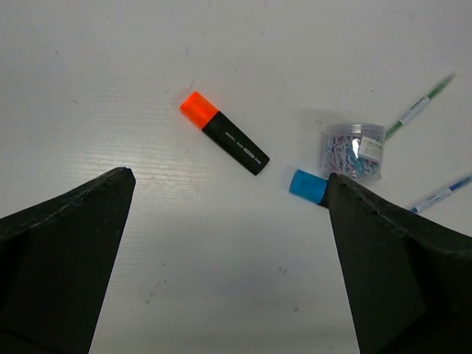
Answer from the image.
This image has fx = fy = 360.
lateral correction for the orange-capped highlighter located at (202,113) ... left
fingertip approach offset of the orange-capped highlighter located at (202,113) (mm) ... 165
